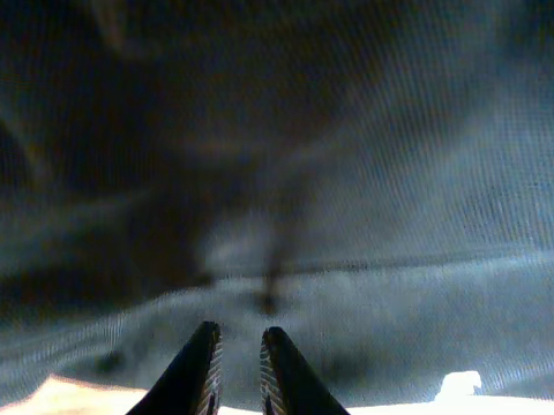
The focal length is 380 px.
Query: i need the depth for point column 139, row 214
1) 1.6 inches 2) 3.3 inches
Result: 2)
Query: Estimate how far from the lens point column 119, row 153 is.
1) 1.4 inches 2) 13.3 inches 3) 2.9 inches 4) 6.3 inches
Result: 3)
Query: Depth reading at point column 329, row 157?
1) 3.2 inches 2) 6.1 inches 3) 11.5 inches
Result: 1)
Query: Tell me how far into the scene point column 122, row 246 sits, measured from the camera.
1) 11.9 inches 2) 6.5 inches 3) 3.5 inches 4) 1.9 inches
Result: 3)
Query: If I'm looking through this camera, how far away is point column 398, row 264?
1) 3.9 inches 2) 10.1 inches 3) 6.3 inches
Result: 1)
